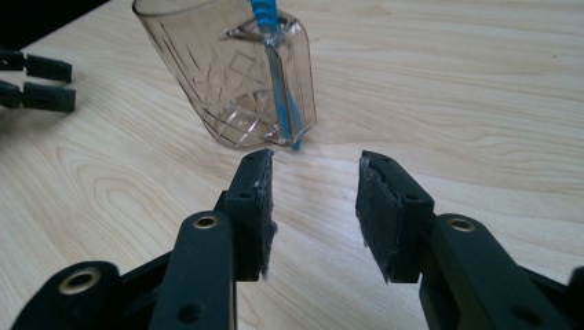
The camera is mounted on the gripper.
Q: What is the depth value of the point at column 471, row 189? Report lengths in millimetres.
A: 160 millimetres
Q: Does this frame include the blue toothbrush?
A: Yes
